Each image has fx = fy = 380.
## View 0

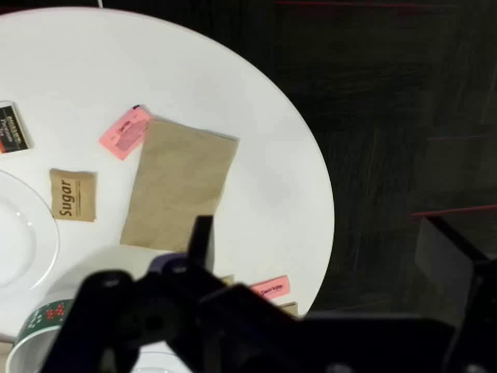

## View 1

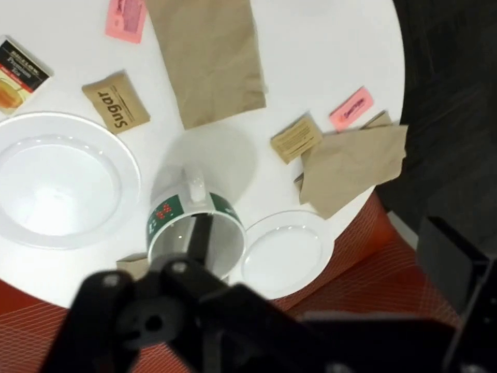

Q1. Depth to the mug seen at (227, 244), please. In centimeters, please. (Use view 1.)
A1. 49.6

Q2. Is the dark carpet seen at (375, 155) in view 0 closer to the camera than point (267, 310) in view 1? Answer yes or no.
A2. No

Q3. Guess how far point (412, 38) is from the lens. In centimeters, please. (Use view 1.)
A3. 132.2

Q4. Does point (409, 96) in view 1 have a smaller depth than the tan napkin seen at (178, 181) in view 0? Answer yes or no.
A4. No

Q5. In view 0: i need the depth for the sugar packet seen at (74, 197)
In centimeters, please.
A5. 43.8

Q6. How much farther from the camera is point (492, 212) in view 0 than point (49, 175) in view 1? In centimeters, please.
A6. 121.0

